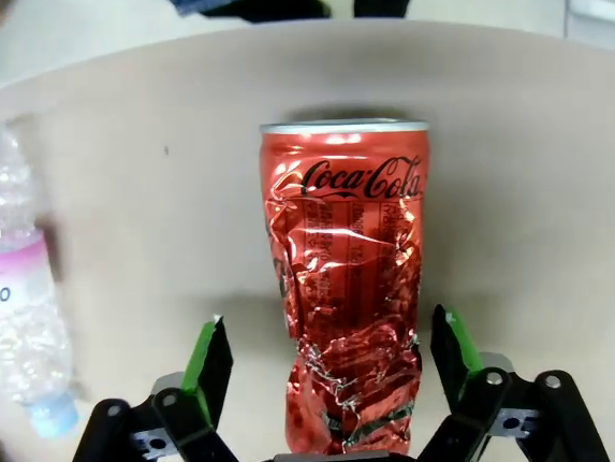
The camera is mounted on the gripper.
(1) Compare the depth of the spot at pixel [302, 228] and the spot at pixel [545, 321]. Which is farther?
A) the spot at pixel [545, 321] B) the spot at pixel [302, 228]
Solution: A) the spot at pixel [545, 321]
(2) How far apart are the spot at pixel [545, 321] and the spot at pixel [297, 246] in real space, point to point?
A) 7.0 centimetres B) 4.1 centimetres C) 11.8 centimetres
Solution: C) 11.8 centimetres
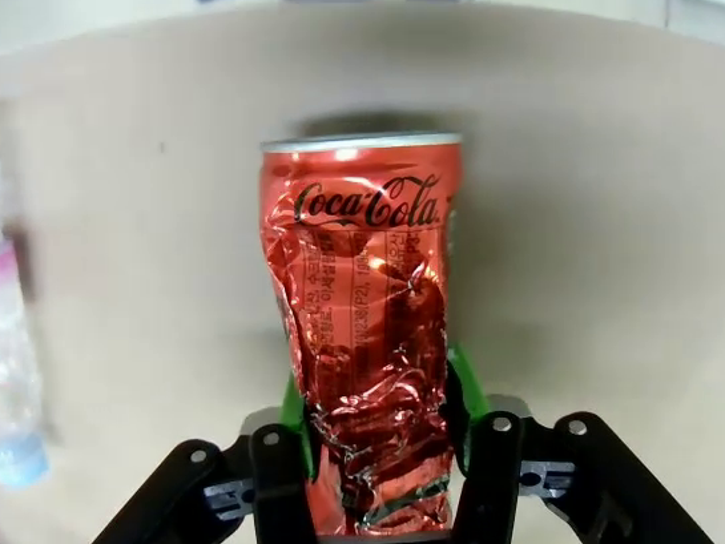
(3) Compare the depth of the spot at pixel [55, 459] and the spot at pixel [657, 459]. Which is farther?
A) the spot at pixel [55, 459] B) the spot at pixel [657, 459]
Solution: A) the spot at pixel [55, 459]
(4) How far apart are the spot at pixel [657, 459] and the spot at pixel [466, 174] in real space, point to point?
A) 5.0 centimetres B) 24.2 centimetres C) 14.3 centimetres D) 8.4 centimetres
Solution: C) 14.3 centimetres
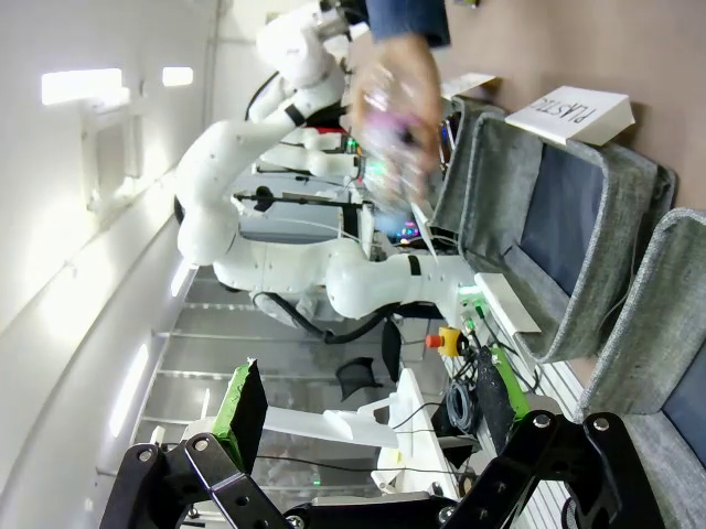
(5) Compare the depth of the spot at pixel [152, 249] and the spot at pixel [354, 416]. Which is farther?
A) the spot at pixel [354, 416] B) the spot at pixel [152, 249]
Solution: B) the spot at pixel [152, 249]
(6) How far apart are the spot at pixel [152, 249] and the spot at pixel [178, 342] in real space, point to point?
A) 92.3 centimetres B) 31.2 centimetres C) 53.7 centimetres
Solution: A) 92.3 centimetres
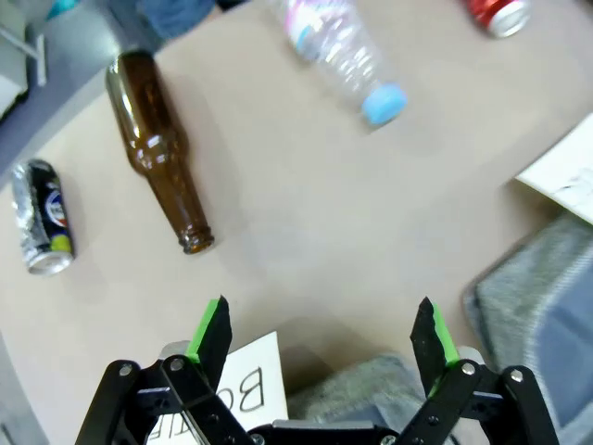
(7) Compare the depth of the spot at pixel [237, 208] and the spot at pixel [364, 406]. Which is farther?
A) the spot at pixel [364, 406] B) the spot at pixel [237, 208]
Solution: B) the spot at pixel [237, 208]
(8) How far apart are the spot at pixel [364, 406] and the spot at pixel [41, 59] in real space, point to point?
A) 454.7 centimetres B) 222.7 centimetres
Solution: B) 222.7 centimetres
